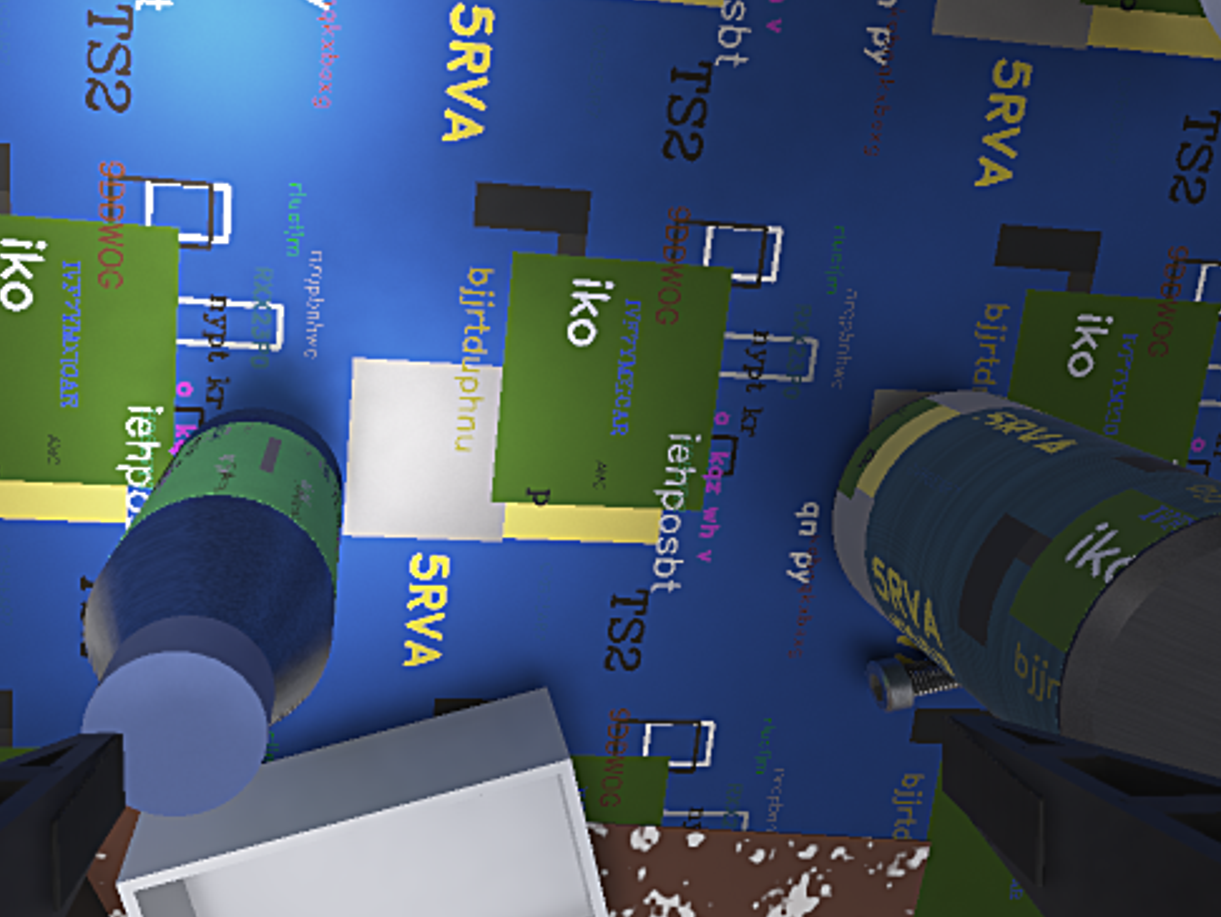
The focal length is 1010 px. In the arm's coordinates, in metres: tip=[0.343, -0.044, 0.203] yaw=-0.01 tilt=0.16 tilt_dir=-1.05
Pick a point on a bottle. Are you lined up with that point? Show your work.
Bottle: pixel (217, 609)
Going straight down, the gripper lands at: (444, 430)
Gap right in the image ≈ -0.049 m
Gap up in the image ≈ -0.002 m
Image right, in the arm's axes = (cos(yaw), sin(yaw)) = (cos(-0.01), sin(-0.01)) = (1.000, -0.010)
Image up, in the arm's axes = (-sin(yaw), cos(yaw)) = (0.010, 1.000)
Move = gap right * image right + gap up * image up = -0.049 * (1.000, -0.010) + (-0.002) * (0.010, 1.000) = (-0.049, -0.002) m
Target = tip + move = (0.343, -0.044) + (-0.049, -0.002) = (0.294, -0.046) m
Length of the move = sqrt((-0.049)^2 + (-0.002)^2) = 0.049 m
Lined up (within 0.02 m)? 0.049 >= 0.02, so no
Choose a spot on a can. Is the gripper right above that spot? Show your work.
Can: pixel (1116, 594)
Going straight down, the gripper lands at: (444, 430)
Gap right in the image ≈ 0.123 m
Gap up in the image ≈ -0.008 m
Image right, in the arm's axes = (cos(yaw), sin(yaw)) = (cos(-0.01), sin(-0.01)) = (1.000, -0.010)
Image up, in the arm's axes = (-sin(yaw), cos(yaw)) = (0.010, 1.000)
Move = gap right * image right + gap up * image up = 0.123 * (1.000, -0.010) + (-0.008) * (0.010, 1.000) = (0.123, -0.009) m
Target = tip + move = (0.343, -0.044) + (0.123, -0.009) = (0.466, -0.053) m
Length of the move = sqrt(0.123^2 + (-0.009)^2) = 0.123 m
Lined up (within 0.02 m)? 0.123 >= 0.02, so no
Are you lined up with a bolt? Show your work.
Bolt: pixel (905, 682)
Going straight down, the gripper lands at: (444, 430)
Gap right in the image ≈ 0.137 m
Gap up in the image ≈ -0.079 m
Image right, in the arm's axes = (cos(yaw), sin(yaw)) = (cos(-0.01), sin(-0.01)) = (1.000, -0.010)
Image up, in the arm's axes = (-sin(yaw), cos(yaw)) = (0.010, 1.000)
Move = gap right * image right + gap up * image up = 0.137 * (1.000, -0.010) + (-0.079) * (0.010, 1.000) = (0.136, -0.080) m
Target = tip + move = (0.343, -0.044) + (0.136, -0.080) = (0.479, -0.124) m
Length of the move = sqrt(0.136^2 + (-0.080)^2) = 0.158 m
Lined up (within 0.02 m)? 0.158 >= 0.02, so no
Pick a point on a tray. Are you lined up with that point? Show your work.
Tray: pixel (385, 893)
Going straight down, the gripper lands at: (444, 430)
Gap right in the image ≈ -0.021 m
Gap up in the image ≈ -0.145 m
Image right, in the arm's axes = (cos(yaw), sin(yaw)) = (cos(-0.01), sin(-0.01)) = (1.000, -0.010)
Image up, in the arm's axes = (-sin(yaw), cos(yaw)) = (0.010, 1.000)
Move = gap right * image right + gap up * image up = -0.021 * (1.000, -0.010) + (-0.145) * (0.010, 1.000) = (-0.022, -0.145) m
Target = tip + move = (0.343, -0.044) + (-0.022, -0.145) = (0.321, -0.189) m
Length of the move = sqrt((-0.022)^2 + (-0.145)^2) = 0.147 m
Lined up (within 0.02 m)? 0.147 >= 0.02, so no
